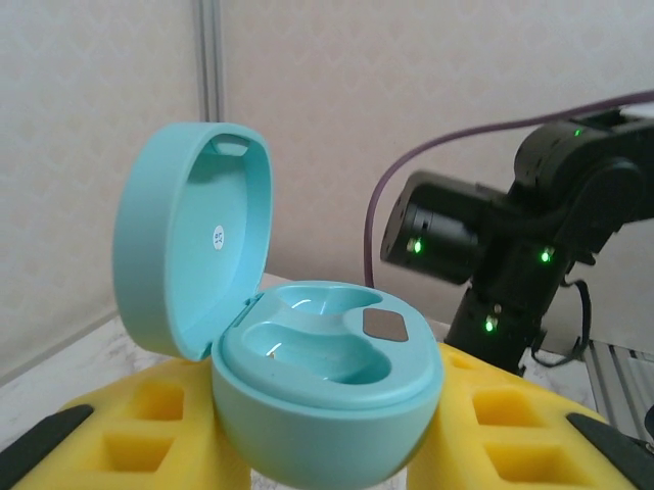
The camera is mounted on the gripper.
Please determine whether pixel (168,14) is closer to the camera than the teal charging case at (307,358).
No.
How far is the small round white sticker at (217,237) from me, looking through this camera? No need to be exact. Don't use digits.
Nine centimetres.
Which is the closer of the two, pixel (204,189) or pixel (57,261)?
Pixel (204,189).
